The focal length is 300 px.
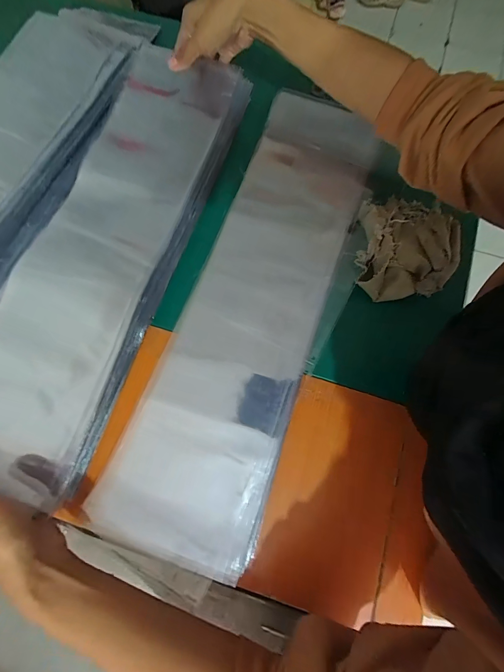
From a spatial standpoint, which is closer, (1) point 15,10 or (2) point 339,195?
(2) point 339,195

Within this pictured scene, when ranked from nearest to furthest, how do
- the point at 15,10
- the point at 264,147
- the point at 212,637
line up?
the point at 212,637 < the point at 264,147 < the point at 15,10

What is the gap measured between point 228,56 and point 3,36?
577 millimetres

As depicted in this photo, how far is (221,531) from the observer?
0.958 ft

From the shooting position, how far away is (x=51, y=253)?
33.6 centimetres

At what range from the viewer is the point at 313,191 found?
0.38m

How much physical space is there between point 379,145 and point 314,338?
0.25 metres

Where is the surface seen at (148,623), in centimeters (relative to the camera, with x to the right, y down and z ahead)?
(-8.2, 22.6, 23.2)

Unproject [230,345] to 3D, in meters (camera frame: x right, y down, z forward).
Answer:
(-0.025, 0.011, 0.346)

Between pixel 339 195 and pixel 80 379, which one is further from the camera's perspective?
pixel 339 195

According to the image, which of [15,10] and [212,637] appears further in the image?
[15,10]

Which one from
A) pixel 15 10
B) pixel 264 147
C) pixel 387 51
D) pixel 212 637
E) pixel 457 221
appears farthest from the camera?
pixel 15 10

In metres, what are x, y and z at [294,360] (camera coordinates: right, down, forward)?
(0.050, 0.029, 0.347)

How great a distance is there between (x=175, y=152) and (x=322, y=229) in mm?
207

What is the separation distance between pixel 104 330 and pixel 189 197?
0.619ft

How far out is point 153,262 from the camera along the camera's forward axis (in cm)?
33.5

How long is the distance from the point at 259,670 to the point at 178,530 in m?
0.12

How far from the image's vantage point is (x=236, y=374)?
1.115ft

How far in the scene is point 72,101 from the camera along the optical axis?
0.41 meters

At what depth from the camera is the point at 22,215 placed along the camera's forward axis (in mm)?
379

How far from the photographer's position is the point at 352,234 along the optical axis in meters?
0.37

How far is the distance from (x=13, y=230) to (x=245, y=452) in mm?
397

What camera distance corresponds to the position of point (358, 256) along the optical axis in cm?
36.1
